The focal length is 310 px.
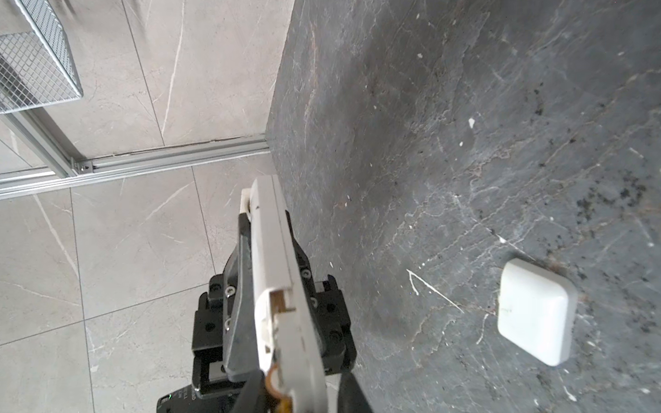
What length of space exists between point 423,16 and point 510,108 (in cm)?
9.9

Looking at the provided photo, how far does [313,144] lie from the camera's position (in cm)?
47.9

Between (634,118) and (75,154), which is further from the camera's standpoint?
(75,154)

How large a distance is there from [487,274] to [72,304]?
2.294ft

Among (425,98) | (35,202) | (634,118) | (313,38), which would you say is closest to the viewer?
(634,118)

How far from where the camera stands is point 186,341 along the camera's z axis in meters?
0.604

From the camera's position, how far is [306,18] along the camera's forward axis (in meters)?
0.415

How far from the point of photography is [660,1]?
139 mm

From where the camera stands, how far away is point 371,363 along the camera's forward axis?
45.1 centimetres

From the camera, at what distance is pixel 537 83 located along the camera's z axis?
0.605 feet

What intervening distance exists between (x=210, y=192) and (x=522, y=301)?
2.154 ft

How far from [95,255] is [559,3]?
757 mm

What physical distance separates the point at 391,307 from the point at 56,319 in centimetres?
61.4

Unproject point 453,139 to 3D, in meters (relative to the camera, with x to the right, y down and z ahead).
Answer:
(0.091, -0.047, 0.244)

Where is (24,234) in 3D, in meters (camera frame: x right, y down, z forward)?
(-0.606, 0.051, 0.568)

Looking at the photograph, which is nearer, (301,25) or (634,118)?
(634,118)

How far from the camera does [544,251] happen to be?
0.201 meters

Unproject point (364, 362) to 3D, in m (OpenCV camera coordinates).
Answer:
(0.048, 0.219, 0.476)

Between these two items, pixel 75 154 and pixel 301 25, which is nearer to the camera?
pixel 301 25

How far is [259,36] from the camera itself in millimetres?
506

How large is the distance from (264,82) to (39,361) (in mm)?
633

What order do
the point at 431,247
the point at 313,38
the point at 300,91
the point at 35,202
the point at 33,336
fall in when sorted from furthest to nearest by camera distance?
the point at 35,202, the point at 33,336, the point at 300,91, the point at 313,38, the point at 431,247

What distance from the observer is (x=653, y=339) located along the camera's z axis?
0.537 feet
